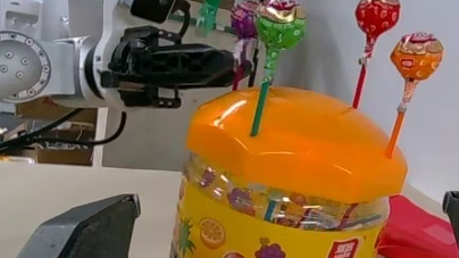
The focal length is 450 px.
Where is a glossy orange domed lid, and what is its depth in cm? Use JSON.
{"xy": [316, 148], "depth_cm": 25.0}
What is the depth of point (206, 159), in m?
0.263
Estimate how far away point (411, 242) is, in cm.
56.7
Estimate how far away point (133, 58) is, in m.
0.345
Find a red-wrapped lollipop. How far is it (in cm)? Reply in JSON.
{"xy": [378, 7], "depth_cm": 31.2}
